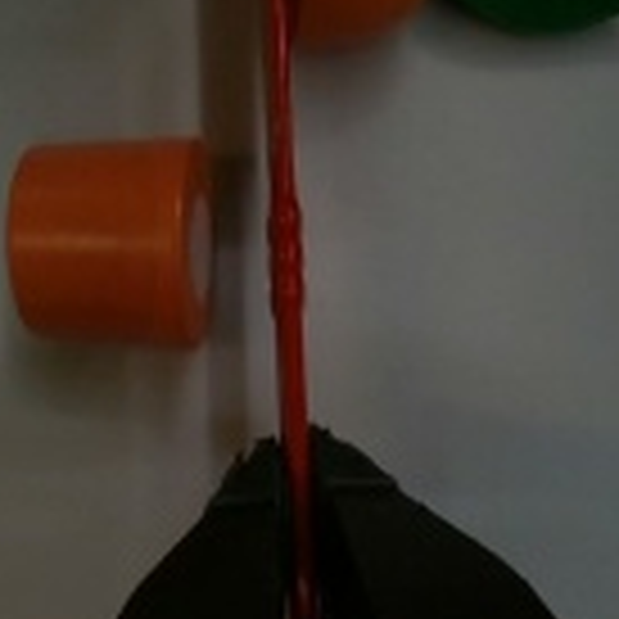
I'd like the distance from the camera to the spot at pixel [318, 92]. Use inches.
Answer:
7.3in
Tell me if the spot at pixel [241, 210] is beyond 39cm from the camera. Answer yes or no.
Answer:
no
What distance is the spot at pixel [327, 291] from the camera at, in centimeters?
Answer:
17.9cm
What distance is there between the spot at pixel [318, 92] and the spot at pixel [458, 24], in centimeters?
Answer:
3.8cm
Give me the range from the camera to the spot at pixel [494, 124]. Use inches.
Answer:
7.3in
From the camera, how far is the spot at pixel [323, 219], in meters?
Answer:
0.182m
